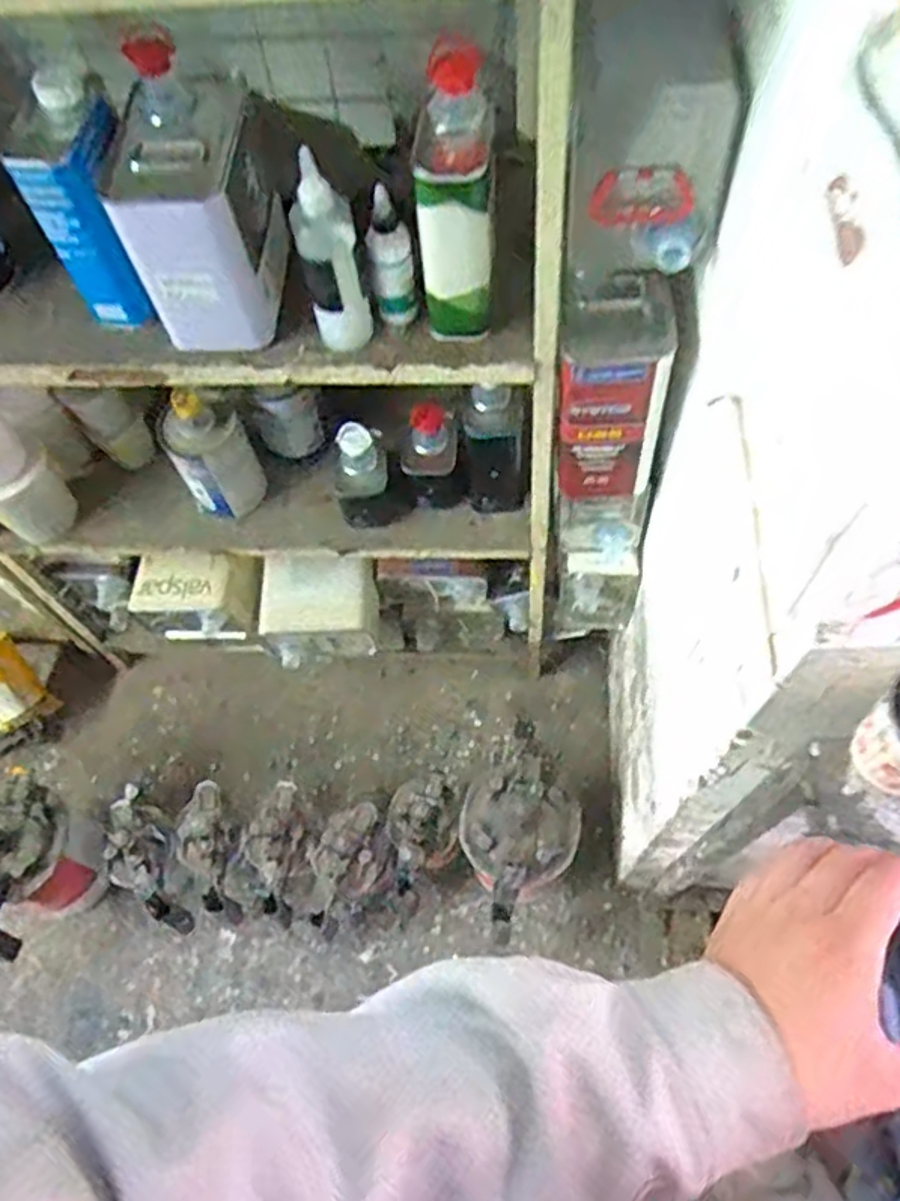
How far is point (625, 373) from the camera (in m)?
0.80
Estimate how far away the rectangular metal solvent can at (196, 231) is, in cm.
69.2
